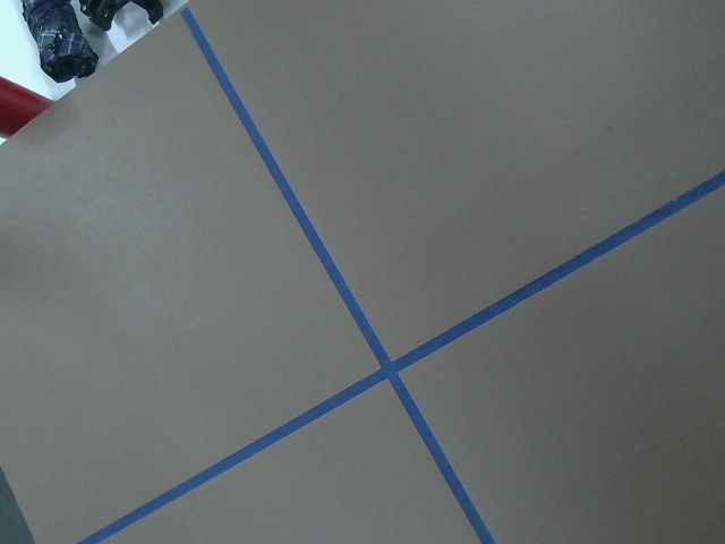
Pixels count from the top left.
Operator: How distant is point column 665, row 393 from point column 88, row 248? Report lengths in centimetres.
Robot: 54cm.
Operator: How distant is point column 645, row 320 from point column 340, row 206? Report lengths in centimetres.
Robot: 27cm.
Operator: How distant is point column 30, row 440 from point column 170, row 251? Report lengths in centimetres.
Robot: 25cm.
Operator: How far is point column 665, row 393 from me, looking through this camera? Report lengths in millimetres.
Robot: 415mm.
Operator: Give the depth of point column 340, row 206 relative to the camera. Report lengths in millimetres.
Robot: 475mm.
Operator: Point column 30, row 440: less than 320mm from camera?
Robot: No.
